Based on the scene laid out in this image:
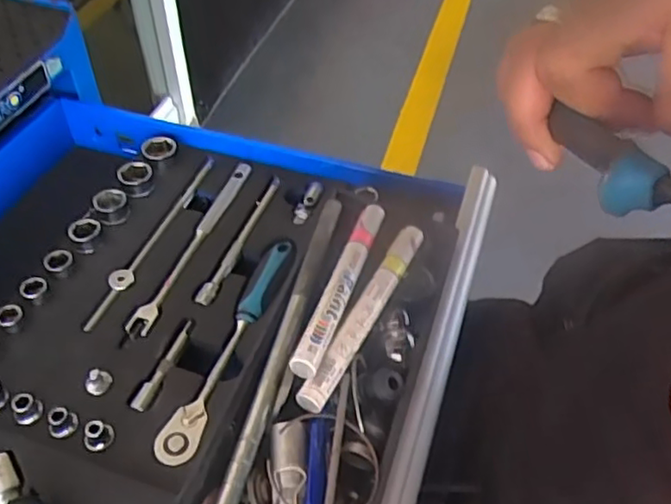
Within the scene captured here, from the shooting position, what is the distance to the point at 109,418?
1.285 ft

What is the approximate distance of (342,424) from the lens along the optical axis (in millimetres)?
341

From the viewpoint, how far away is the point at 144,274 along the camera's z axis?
18.51 inches

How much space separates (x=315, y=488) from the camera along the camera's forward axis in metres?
0.320

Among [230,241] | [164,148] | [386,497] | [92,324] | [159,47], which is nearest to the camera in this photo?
[386,497]

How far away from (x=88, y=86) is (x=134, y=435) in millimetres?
361

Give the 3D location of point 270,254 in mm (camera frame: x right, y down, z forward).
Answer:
(-49, 2, 486)

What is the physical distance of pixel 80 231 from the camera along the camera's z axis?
485mm

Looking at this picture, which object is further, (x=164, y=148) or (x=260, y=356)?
(x=164, y=148)

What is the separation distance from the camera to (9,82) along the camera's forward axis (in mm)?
509

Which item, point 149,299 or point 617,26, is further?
point 149,299

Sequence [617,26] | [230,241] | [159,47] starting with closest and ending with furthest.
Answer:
[617,26], [230,241], [159,47]

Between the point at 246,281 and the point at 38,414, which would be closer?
the point at 38,414

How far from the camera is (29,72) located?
20.63 inches

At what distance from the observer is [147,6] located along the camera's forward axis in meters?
2.125

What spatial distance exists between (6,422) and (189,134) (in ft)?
0.935

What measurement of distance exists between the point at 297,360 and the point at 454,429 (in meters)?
0.147

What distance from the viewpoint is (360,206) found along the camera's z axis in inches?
17.48

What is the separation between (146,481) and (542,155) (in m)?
0.277

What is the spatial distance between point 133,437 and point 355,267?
0.168m

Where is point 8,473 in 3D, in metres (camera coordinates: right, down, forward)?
(-0.186, 0.126, 0.362)

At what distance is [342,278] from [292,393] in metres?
0.076

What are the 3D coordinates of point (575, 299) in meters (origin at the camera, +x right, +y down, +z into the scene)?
(0.171, 0.034, 0.458)
